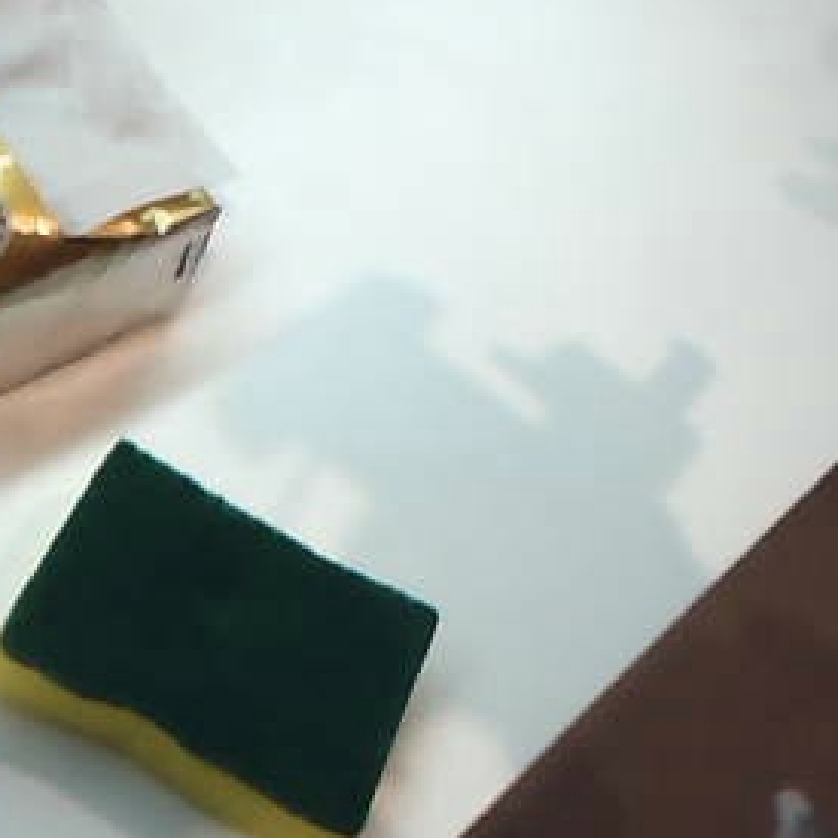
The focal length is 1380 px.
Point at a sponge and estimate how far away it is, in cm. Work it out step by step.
Location: (178, 629)
Opposite edges: (44, 559), (389, 747)
Span in the image = √((389 - 44)² + (747 - 559)²) = 393 px
Real span ≈ 10.0 cm
Distance from the camera = focal length · real span / span in the image = 1380 · 10.0 / 393 = 35.1 cm
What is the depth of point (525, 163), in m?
0.551
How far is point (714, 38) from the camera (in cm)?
65.5
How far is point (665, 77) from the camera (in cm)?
62.2
